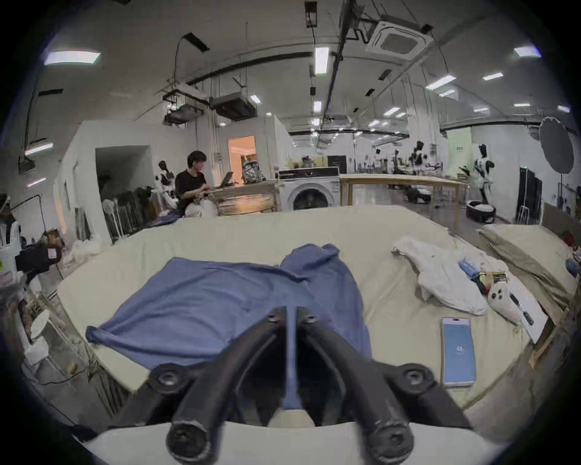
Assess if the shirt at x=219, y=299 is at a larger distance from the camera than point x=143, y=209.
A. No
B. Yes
A
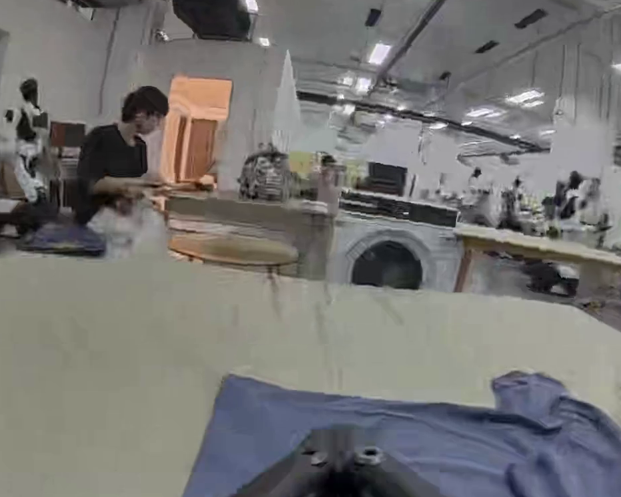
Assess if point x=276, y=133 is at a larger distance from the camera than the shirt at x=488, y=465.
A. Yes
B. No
A
